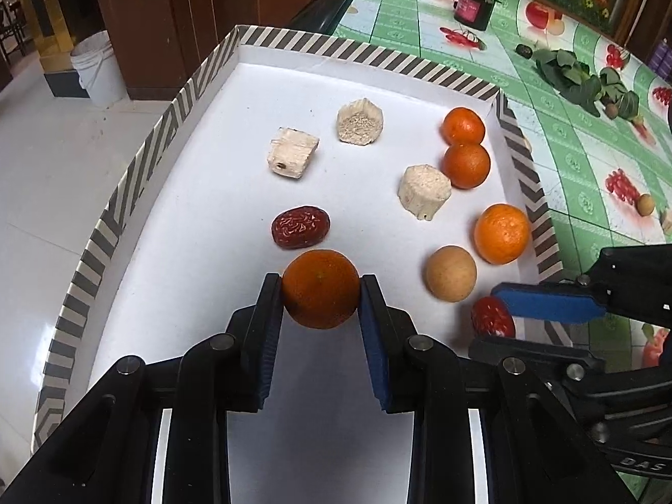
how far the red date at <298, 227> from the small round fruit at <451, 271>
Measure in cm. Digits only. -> 7.5
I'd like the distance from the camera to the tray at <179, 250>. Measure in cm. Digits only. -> 14.5
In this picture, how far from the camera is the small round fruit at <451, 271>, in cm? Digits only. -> 13.5
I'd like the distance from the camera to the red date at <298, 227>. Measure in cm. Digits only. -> 14.6
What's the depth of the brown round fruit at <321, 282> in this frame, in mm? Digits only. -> 109
